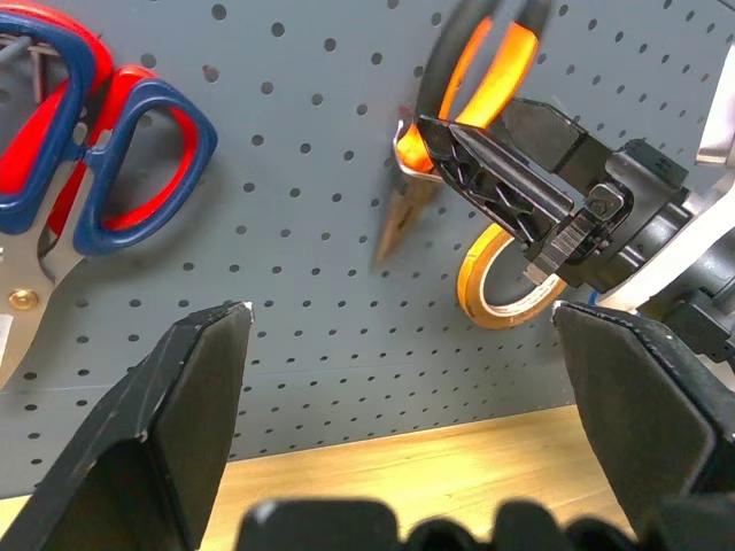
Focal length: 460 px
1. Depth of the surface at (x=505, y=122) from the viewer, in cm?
around 23.3 cm
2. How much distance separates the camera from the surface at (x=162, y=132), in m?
around 0.192 m
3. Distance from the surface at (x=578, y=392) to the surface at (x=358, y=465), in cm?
around 30.9 cm
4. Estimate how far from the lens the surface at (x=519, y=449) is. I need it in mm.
around 437 mm
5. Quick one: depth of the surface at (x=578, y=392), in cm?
around 9.7 cm
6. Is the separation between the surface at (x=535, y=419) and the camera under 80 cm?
yes
